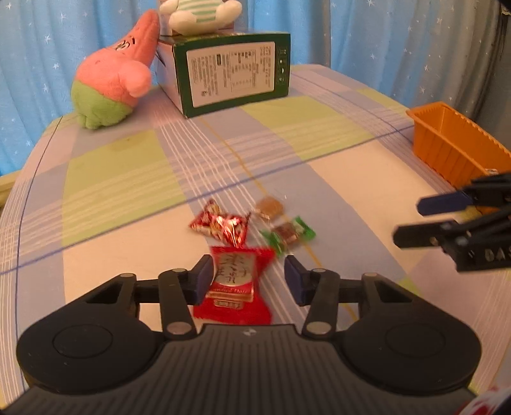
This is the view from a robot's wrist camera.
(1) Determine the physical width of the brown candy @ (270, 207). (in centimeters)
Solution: 2.6 centimeters.
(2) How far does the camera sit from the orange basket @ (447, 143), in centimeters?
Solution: 22.8 centimeters.
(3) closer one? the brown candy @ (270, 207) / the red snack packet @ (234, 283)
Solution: The red snack packet.
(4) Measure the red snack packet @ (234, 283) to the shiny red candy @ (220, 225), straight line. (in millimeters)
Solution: 75 millimeters.
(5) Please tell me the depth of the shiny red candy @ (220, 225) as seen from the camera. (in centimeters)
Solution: 20.5 centimeters.
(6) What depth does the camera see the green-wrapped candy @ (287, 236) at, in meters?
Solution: 0.195 meters.
